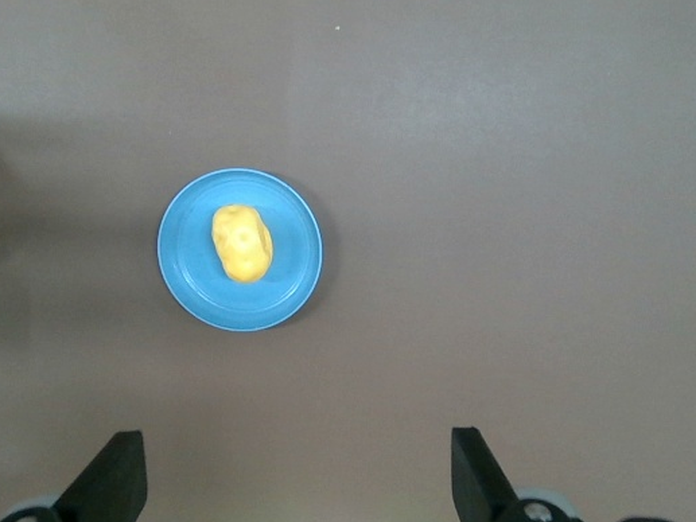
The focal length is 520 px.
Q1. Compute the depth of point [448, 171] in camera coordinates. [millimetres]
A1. It's roughly 620mm from the lens.

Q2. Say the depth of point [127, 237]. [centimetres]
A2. The depth is 63.9cm.

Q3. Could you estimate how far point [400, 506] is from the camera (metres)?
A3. Its depth is about 0.709m.

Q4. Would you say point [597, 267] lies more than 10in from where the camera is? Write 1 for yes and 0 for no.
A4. 1

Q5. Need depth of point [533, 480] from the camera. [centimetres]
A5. Somewhere near 69.9cm.

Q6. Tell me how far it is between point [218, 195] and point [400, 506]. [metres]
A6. Estimated: 0.476m.

